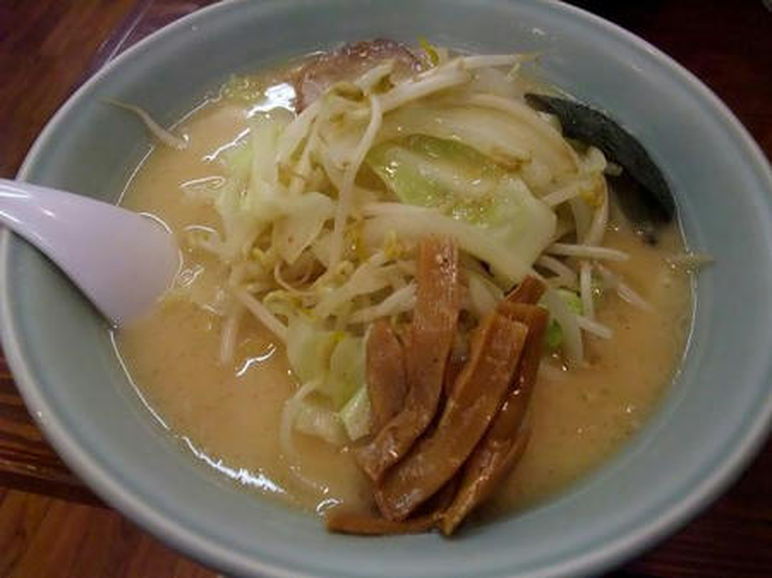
Operator: Guess how far the pork slice is from the lens. [inches]
Robot: 13.2
